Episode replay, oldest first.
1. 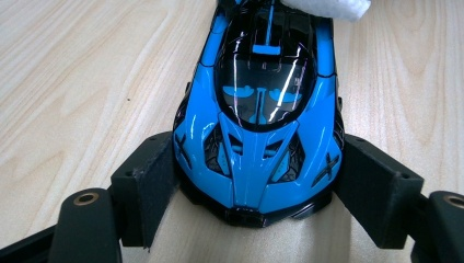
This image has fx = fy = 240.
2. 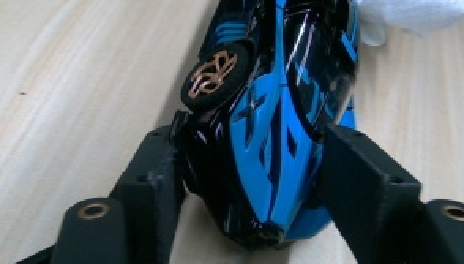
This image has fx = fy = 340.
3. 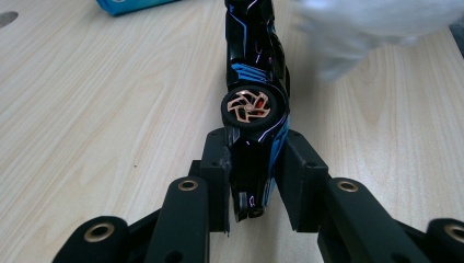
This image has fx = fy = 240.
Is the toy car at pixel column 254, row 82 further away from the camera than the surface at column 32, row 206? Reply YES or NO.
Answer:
NO.
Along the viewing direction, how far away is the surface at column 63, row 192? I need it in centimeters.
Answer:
15.5 centimeters.
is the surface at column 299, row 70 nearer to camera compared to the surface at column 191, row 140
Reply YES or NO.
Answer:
NO.
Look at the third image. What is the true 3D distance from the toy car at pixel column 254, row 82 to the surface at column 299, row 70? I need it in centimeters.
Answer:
12.0 centimeters.
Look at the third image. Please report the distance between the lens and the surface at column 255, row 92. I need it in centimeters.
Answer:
8.3 centimeters.
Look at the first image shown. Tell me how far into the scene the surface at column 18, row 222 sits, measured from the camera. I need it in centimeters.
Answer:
10.3 centimeters.
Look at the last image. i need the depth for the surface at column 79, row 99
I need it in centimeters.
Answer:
20.7 centimeters.
